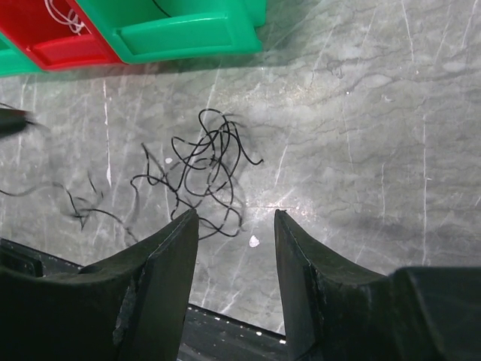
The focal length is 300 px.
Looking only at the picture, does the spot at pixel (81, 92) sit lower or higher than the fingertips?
In the picture, the spot at pixel (81, 92) appears higher than the fingertips.
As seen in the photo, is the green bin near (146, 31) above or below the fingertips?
The green bin near (146, 31) appears above the fingertips in the photo.
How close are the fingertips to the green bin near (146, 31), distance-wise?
About 14.7 cm from the green bin near (146, 31).
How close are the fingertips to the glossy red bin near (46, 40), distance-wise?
About 27.4 cm from the glossy red bin near (46, 40).
